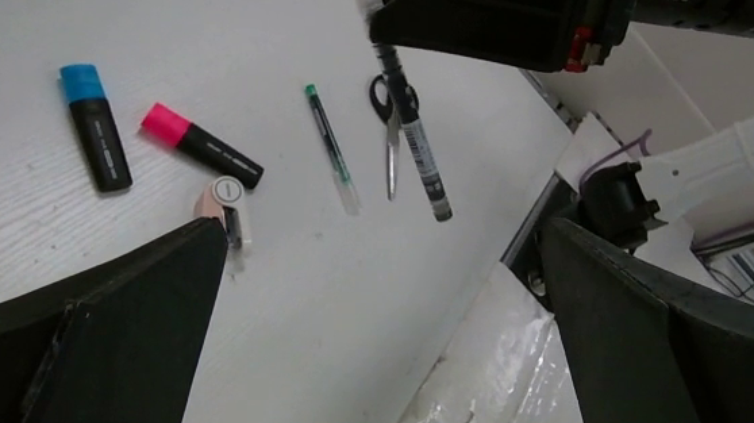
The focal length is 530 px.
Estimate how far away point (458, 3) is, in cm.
22.2
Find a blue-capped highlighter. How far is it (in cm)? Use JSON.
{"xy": [81, 84], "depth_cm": 40.1}
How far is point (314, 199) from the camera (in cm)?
49.4
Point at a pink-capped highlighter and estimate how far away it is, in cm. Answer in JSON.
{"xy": [169, 127], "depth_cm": 42.7}
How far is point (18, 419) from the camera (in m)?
0.07
